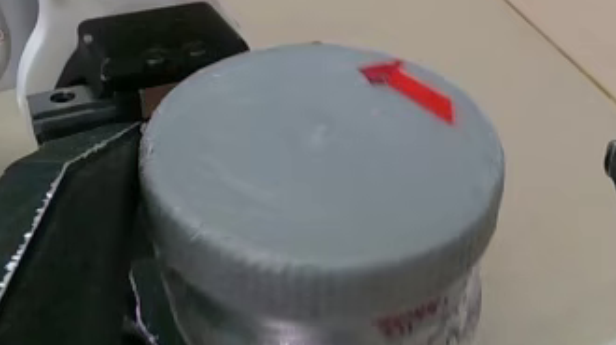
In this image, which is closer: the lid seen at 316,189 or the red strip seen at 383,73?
The lid.
